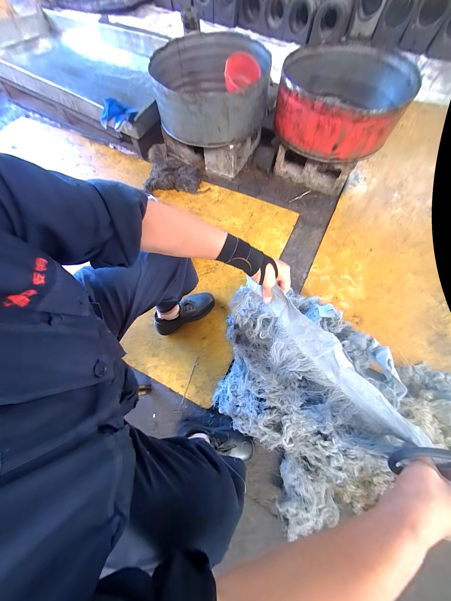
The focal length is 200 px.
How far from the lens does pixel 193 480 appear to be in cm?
28.2

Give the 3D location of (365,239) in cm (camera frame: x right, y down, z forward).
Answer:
(67.0, -29.4, 96.0)

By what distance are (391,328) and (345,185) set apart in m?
0.747

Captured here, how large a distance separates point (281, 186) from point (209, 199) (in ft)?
1.309

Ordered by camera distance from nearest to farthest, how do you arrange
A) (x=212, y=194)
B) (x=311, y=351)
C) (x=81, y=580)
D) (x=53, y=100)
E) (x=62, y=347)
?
1. (x=81, y=580)
2. (x=62, y=347)
3. (x=311, y=351)
4. (x=212, y=194)
5. (x=53, y=100)

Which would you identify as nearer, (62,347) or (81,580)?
(81,580)

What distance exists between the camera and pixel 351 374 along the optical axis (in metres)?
0.335

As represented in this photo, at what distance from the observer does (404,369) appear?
0.743 metres

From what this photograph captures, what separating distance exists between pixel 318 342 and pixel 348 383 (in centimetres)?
8.0

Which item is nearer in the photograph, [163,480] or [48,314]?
[48,314]

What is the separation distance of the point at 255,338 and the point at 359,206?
3.094ft

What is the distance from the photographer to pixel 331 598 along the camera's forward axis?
17.3 centimetres

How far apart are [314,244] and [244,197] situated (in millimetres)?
443

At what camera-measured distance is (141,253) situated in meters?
0.412

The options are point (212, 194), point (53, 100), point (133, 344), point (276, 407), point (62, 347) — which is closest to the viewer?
point (62, 347)

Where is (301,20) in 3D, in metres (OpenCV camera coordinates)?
(0.571, -2.107, 1.506)

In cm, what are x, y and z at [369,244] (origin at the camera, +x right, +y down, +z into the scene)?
(68.2, -26.6, 94.9)

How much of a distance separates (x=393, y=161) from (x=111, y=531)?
170.4cm

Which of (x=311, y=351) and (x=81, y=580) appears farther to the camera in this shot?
(x=311, y=351)

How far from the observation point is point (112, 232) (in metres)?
0.263

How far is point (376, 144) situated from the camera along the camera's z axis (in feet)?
2.780

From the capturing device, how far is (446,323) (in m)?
0.827

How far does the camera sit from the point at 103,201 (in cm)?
25.2
